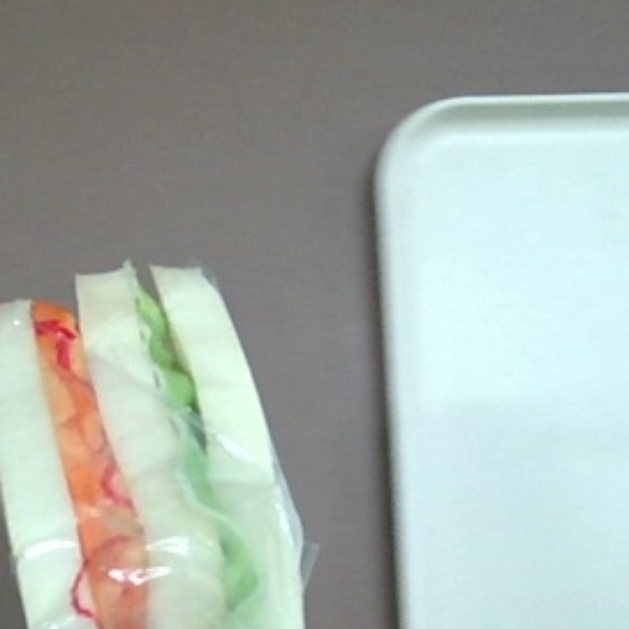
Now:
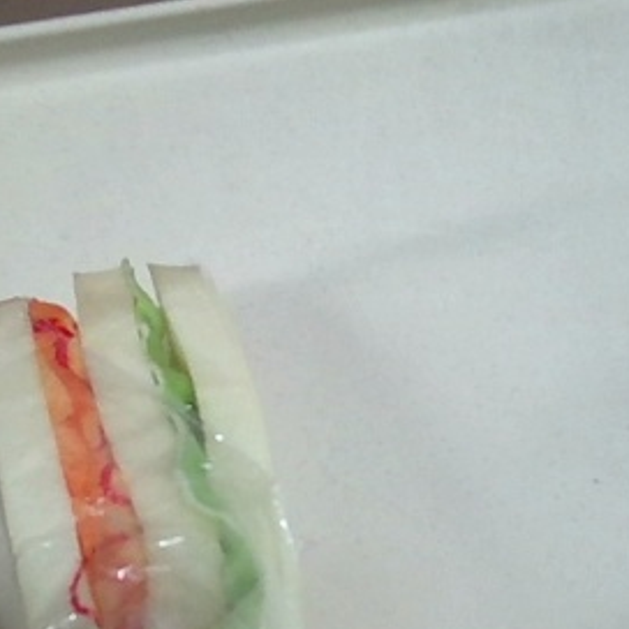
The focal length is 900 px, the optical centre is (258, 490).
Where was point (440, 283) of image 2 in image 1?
out of view
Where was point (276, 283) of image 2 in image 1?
[627, 281]
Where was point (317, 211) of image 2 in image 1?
out of view
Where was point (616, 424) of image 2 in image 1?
out of view
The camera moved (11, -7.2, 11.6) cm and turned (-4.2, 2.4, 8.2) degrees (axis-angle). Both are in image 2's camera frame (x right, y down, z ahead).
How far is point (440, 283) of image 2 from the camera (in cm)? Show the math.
Match in image 1: out of view, so can't triangulate
Estimated depth ~ 23.6 cm
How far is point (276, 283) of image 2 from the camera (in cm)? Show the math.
Match in image 1: (627, 281)
Lens distortion: small
Corrected for the turn = (627, 281) rotated by (4.2, -2.4, -8.2) degrees = (553, 166)
Parallax in x = 553 - 276 = 277 px
Pixels from centre = 553 - 258 = 295 px
Depth = (focal length * move right - pixels from centre * move ahead) / parallax = (900 * 11 - 295 * 11.6) / 277 = (9900 - 3422) / 277 = 6478 / 277 = 23.4 cm
